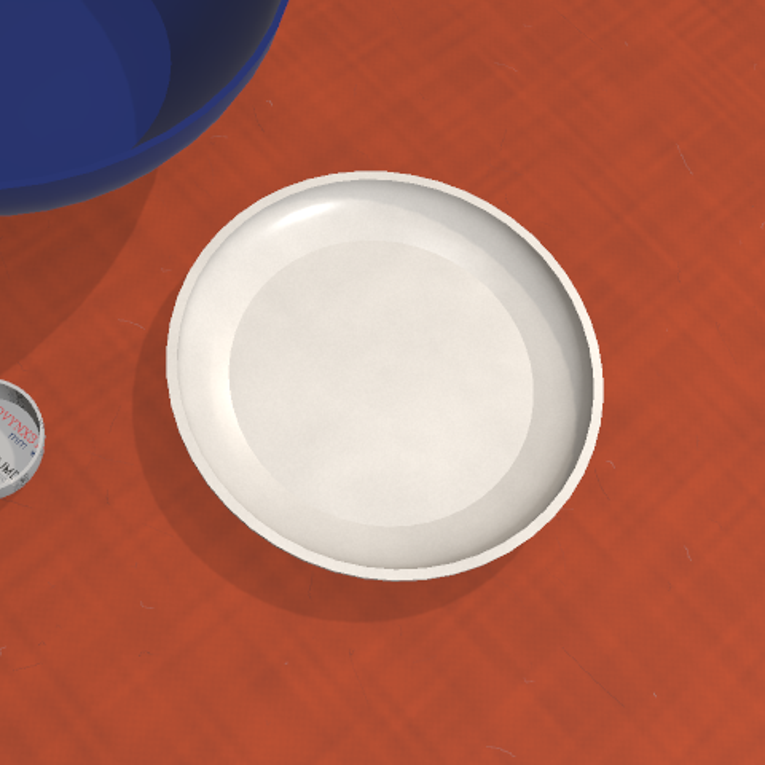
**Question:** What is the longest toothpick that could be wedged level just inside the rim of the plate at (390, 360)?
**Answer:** about 13.1 cm

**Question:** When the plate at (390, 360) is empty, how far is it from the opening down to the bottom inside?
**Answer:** about 1.3 cm

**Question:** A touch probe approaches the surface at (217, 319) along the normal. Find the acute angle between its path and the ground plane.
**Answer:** about 67 deg

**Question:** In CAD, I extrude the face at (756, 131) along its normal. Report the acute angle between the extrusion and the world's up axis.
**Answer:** about 0 deg

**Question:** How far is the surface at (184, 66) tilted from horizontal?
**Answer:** about 50 deg

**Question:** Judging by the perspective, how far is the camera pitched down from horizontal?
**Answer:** about 66 deg

